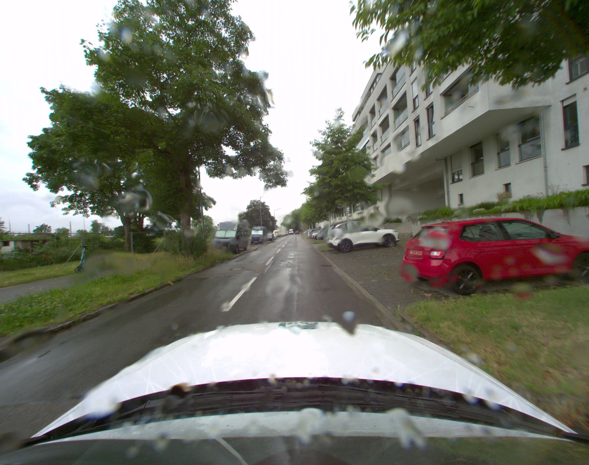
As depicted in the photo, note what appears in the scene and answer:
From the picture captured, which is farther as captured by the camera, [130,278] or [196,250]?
[196,250]

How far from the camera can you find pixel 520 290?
437 cm

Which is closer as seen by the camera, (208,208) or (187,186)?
(187,186)

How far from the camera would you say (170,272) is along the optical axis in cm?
1018

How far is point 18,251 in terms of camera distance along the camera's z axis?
16.7 m

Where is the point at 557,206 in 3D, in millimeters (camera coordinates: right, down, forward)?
(10032, -993, 9173)

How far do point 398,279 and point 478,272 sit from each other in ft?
6.42

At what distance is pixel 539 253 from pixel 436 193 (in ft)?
94.2

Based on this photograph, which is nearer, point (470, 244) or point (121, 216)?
point (470, 244)

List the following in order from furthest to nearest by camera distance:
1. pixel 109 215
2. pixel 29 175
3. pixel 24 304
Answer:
1. pixel 109 215
2. pixel 29 175
3. pixel 24 304

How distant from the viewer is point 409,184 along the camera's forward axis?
28269mm

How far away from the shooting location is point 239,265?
12.1m

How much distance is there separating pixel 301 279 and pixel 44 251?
2032 centimetres

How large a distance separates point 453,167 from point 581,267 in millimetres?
17382

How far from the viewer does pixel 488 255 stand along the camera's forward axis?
4.85 m

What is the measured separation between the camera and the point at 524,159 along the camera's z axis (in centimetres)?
1365

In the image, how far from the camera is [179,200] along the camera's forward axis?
39.9ft

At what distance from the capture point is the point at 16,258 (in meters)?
15.9

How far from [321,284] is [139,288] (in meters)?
5.50

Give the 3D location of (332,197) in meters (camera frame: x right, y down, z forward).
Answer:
(2.74, -2.49, 17.23)

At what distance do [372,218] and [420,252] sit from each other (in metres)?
36.1

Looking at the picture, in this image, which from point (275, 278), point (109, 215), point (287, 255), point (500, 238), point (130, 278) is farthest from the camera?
point (109, 215)

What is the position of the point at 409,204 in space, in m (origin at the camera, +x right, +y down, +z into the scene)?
(14.92, -3.52, 31.28)
